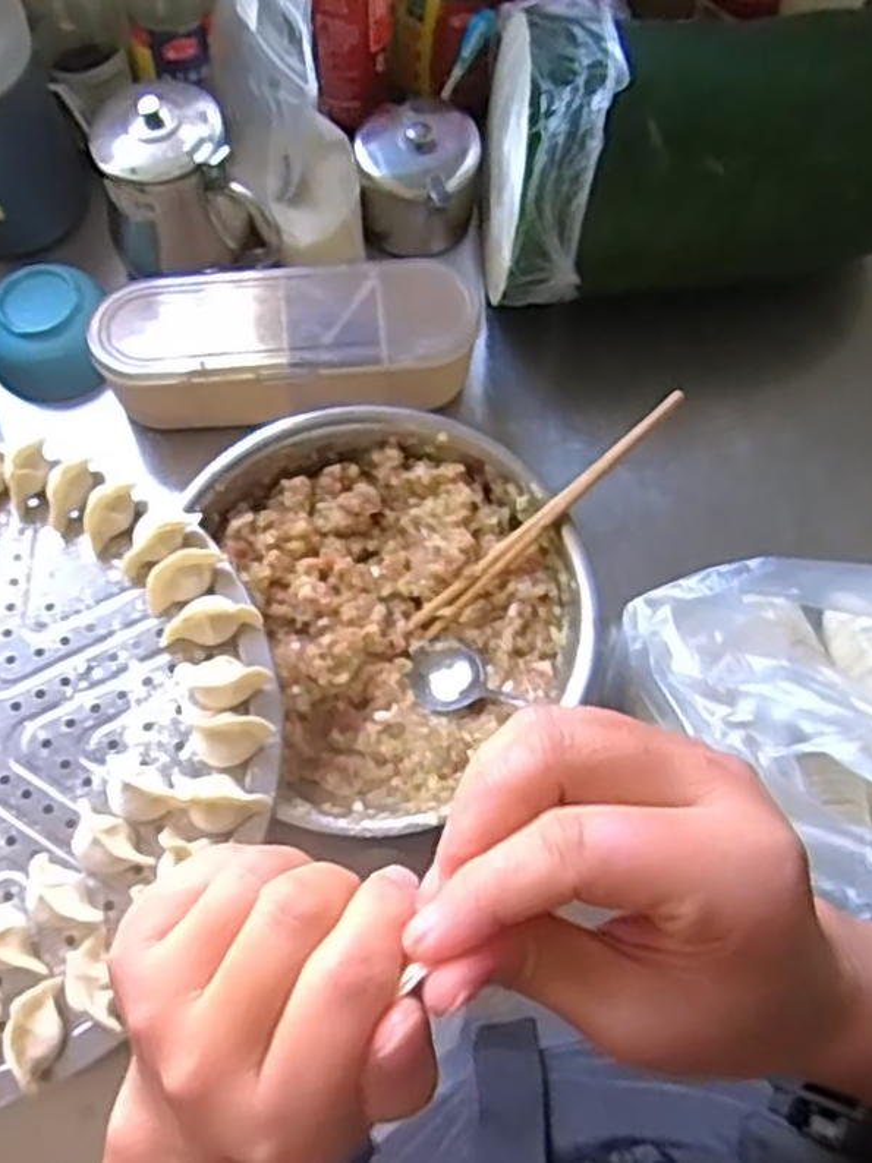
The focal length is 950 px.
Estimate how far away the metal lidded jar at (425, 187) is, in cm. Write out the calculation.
Edges: (417, 98), (417, 257)
Actual span ≈ 12.1 cm
Span in pixels = 257 - 98 = 159 px
Distance from the camera = focal length × actual span / span in pixels = 950 × 12.1 / 159 = 72.3 cm
